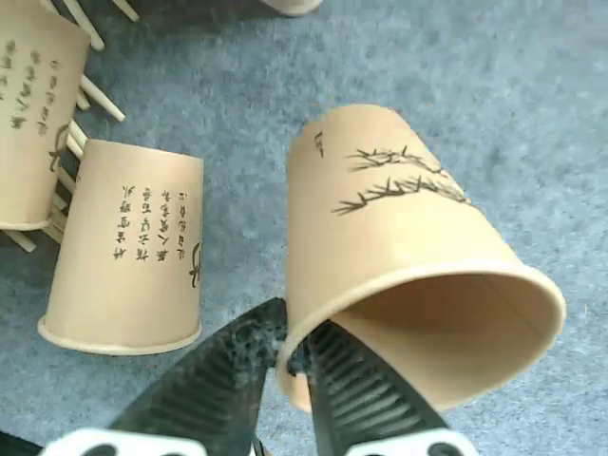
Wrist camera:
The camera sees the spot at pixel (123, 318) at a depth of 7.1 in.
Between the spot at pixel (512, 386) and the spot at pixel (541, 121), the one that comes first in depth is the spot at pixel (541, 121).
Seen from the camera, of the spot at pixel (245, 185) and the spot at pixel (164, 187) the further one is the spot at pixel (245, 185).
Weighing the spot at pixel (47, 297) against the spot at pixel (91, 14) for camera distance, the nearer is the spot at pixel (91, 14).
